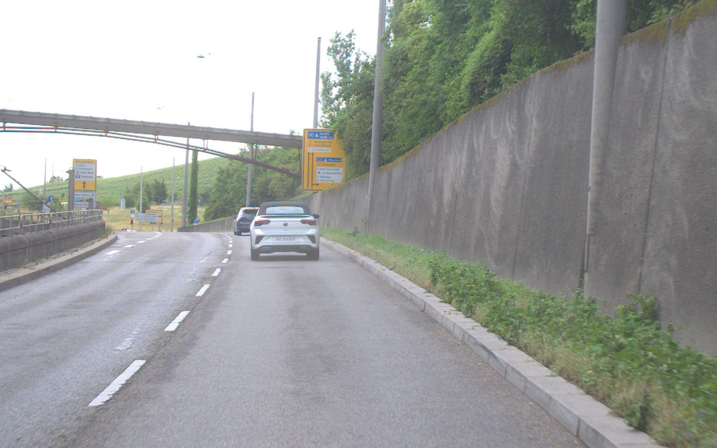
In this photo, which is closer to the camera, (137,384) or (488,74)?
(137,384)

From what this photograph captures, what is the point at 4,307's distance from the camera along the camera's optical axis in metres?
19.7

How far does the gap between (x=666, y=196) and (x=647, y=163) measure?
1.09 metres

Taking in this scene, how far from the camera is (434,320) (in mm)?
18306

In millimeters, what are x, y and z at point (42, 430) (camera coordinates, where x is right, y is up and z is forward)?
(-2139, -1387, 9387)

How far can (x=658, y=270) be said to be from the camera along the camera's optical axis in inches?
521

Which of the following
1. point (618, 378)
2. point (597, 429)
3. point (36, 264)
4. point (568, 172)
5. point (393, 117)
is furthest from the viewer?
point (393, 117)

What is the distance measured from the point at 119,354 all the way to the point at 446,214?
61.1 feet

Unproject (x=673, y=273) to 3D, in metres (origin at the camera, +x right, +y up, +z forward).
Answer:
(2.89, -0.46, 12.70)

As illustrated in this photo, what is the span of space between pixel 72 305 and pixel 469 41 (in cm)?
2286

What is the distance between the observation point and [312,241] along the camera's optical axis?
34.6 metres

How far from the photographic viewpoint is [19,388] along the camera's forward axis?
1139 cm

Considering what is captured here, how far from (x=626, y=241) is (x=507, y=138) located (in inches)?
382

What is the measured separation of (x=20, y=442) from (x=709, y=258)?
5.88m

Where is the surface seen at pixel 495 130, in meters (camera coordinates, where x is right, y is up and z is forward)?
(2.57, 1.74, 25.99)

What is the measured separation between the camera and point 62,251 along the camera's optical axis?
107 feet

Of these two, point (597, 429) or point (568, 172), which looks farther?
point (568, 172)

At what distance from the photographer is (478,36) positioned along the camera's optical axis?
38.5m

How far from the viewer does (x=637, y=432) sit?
8.39 meters

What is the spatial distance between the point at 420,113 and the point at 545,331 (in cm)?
3180

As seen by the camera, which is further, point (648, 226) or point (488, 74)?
point (488, 74)

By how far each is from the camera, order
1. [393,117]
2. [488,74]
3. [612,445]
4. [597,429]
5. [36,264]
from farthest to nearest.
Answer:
[393,117] → [488,74] → [36,264] → [597,429] → [612,445]

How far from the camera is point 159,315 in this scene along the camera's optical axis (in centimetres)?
1892
